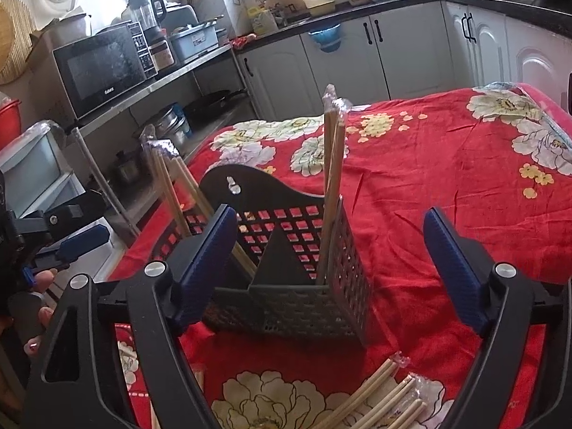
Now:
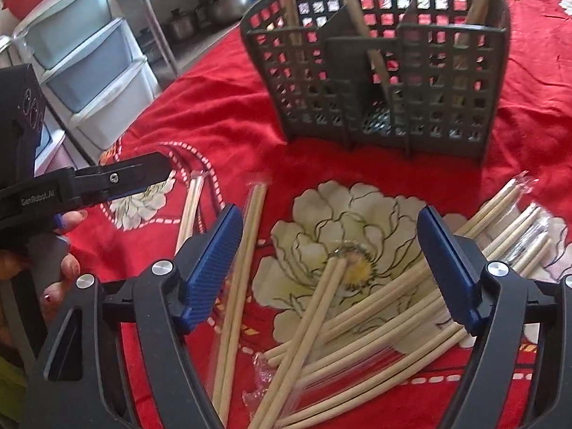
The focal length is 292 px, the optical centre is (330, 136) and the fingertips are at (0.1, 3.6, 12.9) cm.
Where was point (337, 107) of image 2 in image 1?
[236, 318]
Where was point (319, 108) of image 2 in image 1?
[225, 317]
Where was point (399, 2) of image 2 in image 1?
[267, 227]
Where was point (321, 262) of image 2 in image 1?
[246, 428]
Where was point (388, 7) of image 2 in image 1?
[259, 231]
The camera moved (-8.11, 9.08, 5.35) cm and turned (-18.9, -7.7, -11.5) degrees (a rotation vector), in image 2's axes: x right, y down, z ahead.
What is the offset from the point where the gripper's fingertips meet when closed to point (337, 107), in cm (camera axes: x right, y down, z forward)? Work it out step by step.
In image 1: (236, 318)
Lens distortion: too large to triangulate
Depth by eye: about 21.9 cm
Right of the camera = (x - centre x) * depth / focal length = (337 - 330) * 21.9 / 292 = 0.5 cm
Down from the camera = (y - centre y) * depth / focal length = (107 - 136) * 21.9 / 292 = -2.2 cm
From the fingertips = (right, down, depth) - fingertips = (0.5, -2.2, 21.9) - (0.1, 3.6, 12.9) = (0.4, -5.8, 9.0) cm
Between the fingers? no
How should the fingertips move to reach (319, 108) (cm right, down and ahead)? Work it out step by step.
In image 1: (225, 317)
Lens distortion: too large to triangulate
Depth by eye: about 22.7 cm
Right of the camera = (x - centre x) * depth / focal length = (319 - 330) * 22.7 / 292 = -0.9 cm
Down from the camera = (y - centre y) * depth / focal length = (108 - 136) * 22.7 / 292 = -2.2 cm
From the fingertips = (right, down, depth) - fingertips = (-0.9, -2.2, 22.7) - (0.1, 3.6, 12.9) = (-1.0, -5.8, 9.8) cm
Between the fingers? no
